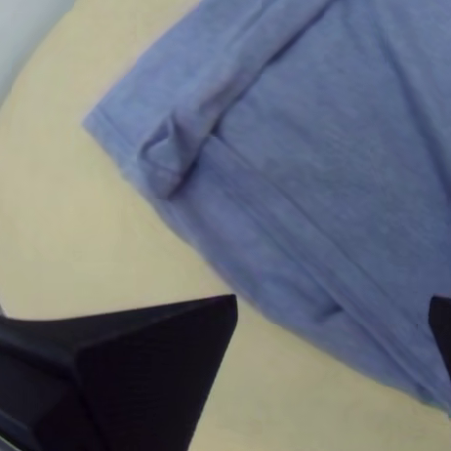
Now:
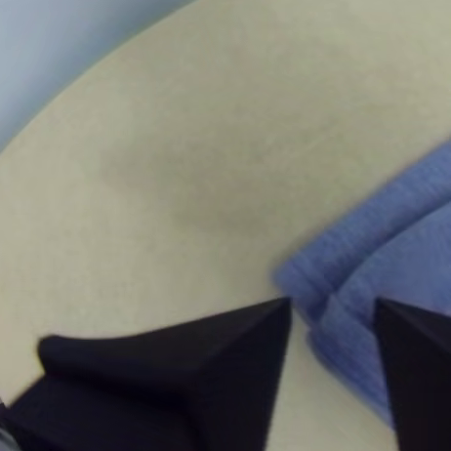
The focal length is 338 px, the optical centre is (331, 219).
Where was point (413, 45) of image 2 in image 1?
out of view
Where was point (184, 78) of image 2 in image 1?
[67, 45]
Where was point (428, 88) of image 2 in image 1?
out of view
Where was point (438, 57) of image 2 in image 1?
out of view
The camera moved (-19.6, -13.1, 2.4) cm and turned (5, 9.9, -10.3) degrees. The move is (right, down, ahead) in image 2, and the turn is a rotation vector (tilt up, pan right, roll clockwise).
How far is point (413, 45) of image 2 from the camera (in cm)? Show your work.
Same point in image 1: out of view, so can't triangulate
Depth ~ 21.3 cm
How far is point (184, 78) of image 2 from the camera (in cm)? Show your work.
Same point in image 1: (67, 45)
Lens distortion: too large to triangulate
Depth ~ 18.8 cm
